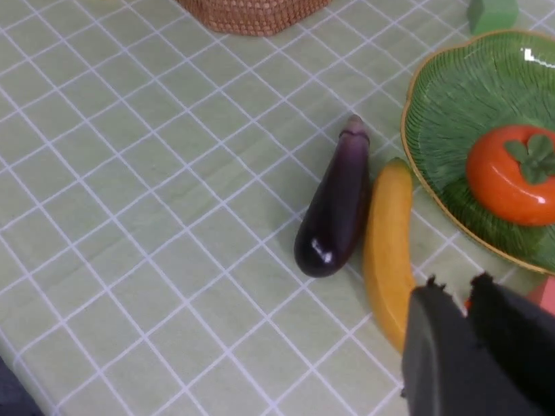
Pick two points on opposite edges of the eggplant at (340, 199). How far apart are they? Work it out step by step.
True span ≈ 4.3 cm
Edge pixels: (317, 189), (367, 211)
Apparent span = √((367 - 317)² + (211 - 189)²) = 55 px
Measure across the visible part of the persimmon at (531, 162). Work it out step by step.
True span ≈ 7.8 cm
Edge pixels: (513, 222), (542, 128)
Apparent span = √((542 - 513)² + (222 - 128)²) = 98 px
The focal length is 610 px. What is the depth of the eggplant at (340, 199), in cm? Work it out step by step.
Distance from the camera = focal length × true span / apparent span = 610 × 4.3 / 55 = 47.7 cm
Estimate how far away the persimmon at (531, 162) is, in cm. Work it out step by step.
Distance from the camera = focal length × true span / apparent span = 610 × 7.8 / 98 = 48.6 cm
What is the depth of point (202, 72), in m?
0.593
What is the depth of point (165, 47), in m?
0.609
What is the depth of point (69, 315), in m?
0.462
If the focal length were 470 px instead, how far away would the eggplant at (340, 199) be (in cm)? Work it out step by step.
Distance from the camera = focal length × true span / apparent span = 470 × 4.3 / 55 = 36.7 cm
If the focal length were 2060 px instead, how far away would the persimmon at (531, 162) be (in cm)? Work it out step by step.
Distance from the camera = focal length × true span / apparent span = 2060 × 7.8 / 98 = 164.0 cm
